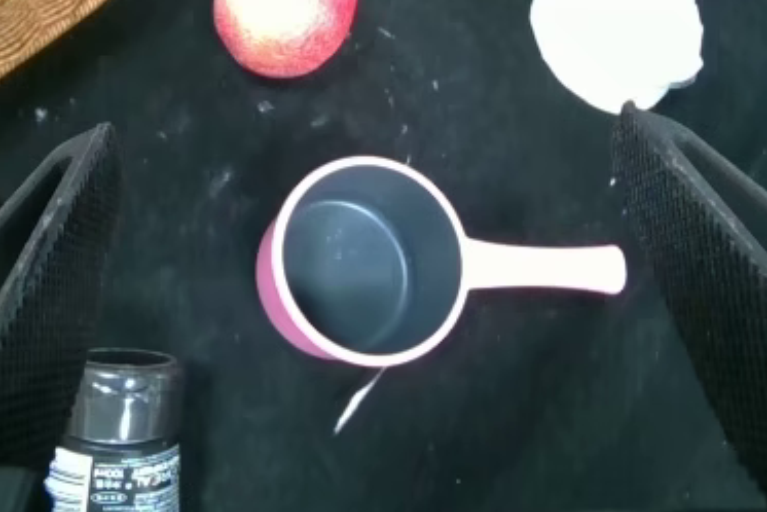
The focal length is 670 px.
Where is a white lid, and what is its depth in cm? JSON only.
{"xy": [617, 19], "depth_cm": 39.8}
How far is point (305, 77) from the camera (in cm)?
35.5
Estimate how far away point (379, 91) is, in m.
0.364
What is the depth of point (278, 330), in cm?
30.7
